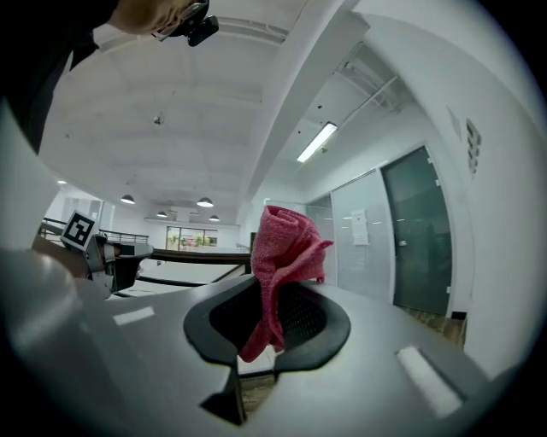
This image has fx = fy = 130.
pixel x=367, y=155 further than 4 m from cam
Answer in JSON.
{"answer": false}
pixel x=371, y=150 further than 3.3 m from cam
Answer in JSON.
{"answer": false}
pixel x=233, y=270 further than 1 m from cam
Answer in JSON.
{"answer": true}
